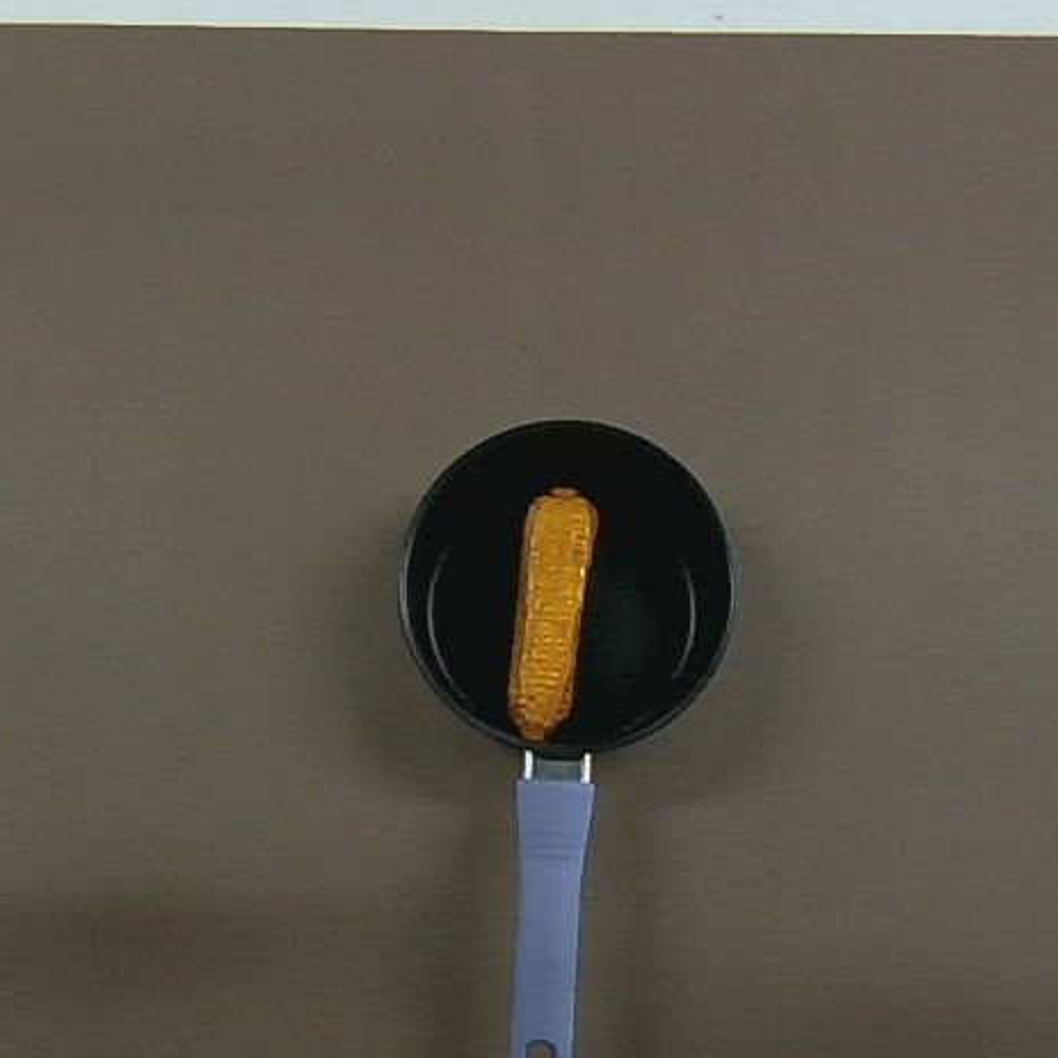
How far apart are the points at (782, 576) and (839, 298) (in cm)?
16.9
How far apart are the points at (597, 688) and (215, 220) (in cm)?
35.4
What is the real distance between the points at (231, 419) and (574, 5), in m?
0.322
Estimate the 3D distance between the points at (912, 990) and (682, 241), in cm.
44.6
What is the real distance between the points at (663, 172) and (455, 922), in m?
0.452
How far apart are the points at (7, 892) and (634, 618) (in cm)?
37.7
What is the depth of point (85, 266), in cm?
90.6
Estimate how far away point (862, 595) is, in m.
0.888
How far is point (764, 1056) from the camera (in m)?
0.850
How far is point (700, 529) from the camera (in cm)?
85.7
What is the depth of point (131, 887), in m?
0.860
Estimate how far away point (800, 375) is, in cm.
90.4
